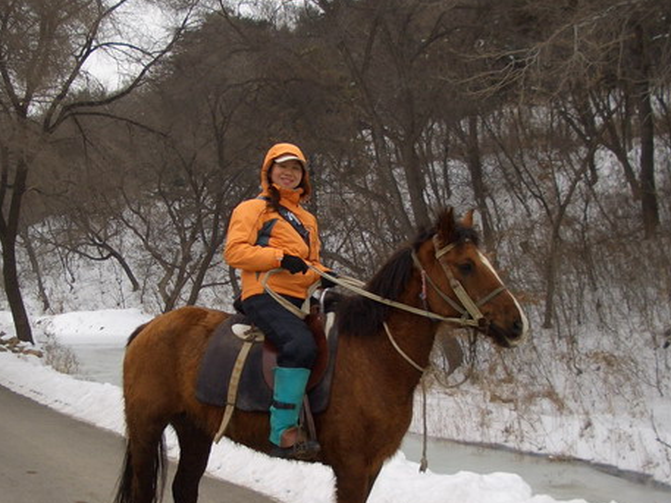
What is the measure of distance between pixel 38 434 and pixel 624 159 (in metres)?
14.4

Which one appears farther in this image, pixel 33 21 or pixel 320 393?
pixel 33 21

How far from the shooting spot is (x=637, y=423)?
39.5ft

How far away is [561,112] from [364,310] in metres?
15.0

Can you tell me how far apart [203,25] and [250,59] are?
70.7 inches

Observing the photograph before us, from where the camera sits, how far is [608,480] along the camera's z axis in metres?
9.84

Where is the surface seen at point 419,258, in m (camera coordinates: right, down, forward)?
(0.49, 0.04, 5.35)

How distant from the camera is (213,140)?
27274 mm

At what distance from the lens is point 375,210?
825 inches

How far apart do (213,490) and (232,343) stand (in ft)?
12.2

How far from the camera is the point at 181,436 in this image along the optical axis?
608cm

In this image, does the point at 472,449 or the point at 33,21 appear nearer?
the point at 472,449

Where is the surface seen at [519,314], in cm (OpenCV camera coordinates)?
(101, 35, 506)

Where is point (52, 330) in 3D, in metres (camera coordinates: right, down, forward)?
(-11.23, 3.14, 35.18)

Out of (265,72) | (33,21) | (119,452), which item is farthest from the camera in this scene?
(265,72)

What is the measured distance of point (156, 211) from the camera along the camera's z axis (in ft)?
123

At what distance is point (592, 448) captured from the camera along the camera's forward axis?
11.0m

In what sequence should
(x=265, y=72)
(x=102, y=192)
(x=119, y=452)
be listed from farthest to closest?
(x=102, y=192) > (x=265, y=72) > (x=119, y=452)

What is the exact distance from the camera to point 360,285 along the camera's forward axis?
571cm

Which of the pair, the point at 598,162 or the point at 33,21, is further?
the point at 598,162

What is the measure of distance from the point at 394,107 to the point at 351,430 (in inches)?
582

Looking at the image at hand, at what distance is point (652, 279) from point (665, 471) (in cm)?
864

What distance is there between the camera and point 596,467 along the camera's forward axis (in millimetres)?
10467
